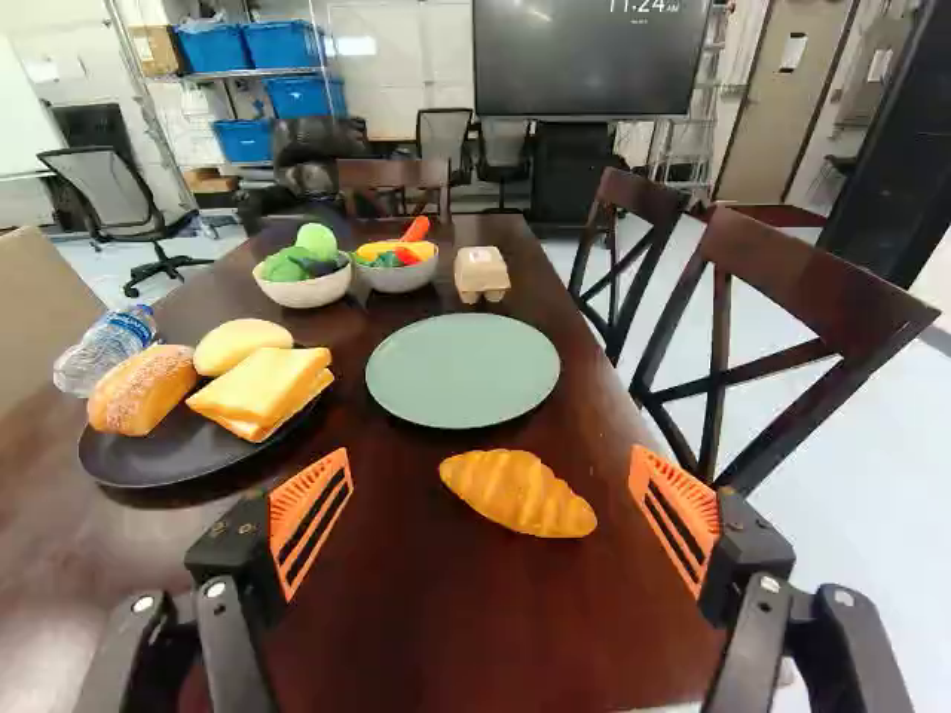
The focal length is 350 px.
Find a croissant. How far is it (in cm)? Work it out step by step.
Pixel: (519, 493)
Edge pixels: (460, 455), (586, 533)
Apparent span = √((586 − 460)² + (533 − 455)²) = 148 px
Actual span ≈ 12.4 cm
Distance from the camera = focal length × actual span / apparent span = 350 × 12.4 / 148 = 29.3 cm
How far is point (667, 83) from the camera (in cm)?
275.2
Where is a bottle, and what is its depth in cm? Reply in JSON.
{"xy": [100, 351], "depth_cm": 43.6}
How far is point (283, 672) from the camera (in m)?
0.226
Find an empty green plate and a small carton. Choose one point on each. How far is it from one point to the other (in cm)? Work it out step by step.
Empty green plate: at (464, 388), depth ≈ 44.7 cm
Small carton: at (479, 275), depth ≈ 61.2 cm
Gap across the image ≈ 18.8 cm
Depth gap = 61.2 − 44.7 = 16.5 cm
Total distance = √(gap across the image² + depth gap²) = √(18.8² + 16.5²) = 25.0 cm
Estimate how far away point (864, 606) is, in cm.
9.3
